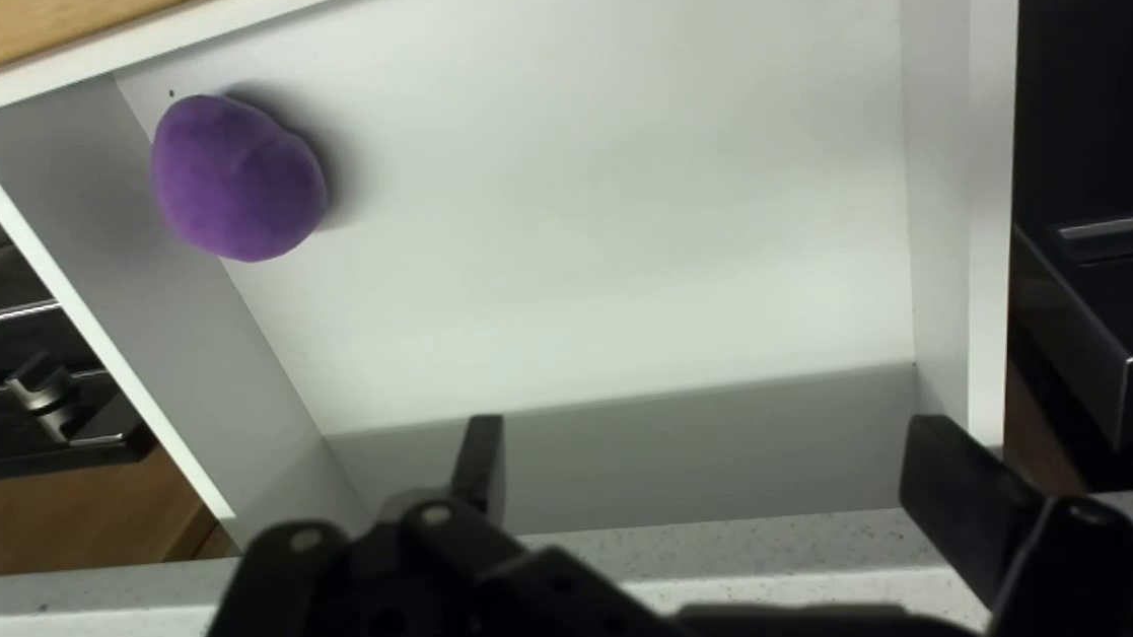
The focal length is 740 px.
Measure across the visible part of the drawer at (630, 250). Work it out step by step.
Physical size ≈ 39.0 cm
Endpoints: (33, 265), (1007, 242)
Size in the image = √((1007 - 33)² + (265 - 242)²) = 974 px
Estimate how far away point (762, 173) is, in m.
0.350
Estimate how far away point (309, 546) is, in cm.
10.6
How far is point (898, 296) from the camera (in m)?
0.375
